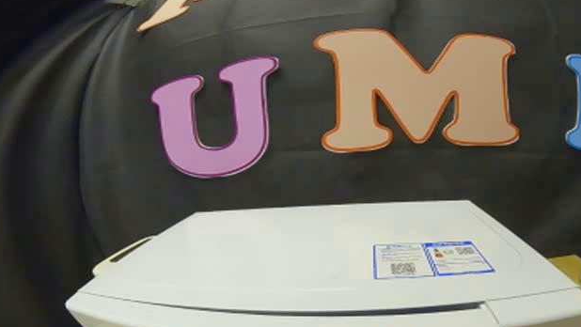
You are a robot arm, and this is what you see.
Depth-wise, the spot at pixel (252, 237) or the white microwave oven at (319, 302): which comes first? Format: JSON Answer: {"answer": "white microwave oven at (319, 302)"}
I'm wondering how far the white microwave oven at (319, 302) is from the spot at pixel (545, 86). In cm, please. Format: JSON Answer: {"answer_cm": 54.3}
I need the actual distance from the spot at pixel (558, 261) to the spot at pixel (403, 38), not the on-screen one. In cm, please. Format: JSON Answer: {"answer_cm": 63.8}
Estimate the distance that separates the spot at pixel (550, 199) and the spot at pixel (267, 241). In cm, please. Format: JSON Answer: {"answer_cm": 54.2}
Taking depth into account, what's the distance between the spot at pixel (358, 321) and the spot at pixel (252, 237)? In cm, please. Format: JSON Answer: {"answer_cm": 16.9}
Check whether the distance from the camera to the spot at pixel (358, 321) exceeds 8.3cm. Format: JSON Answer: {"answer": true}
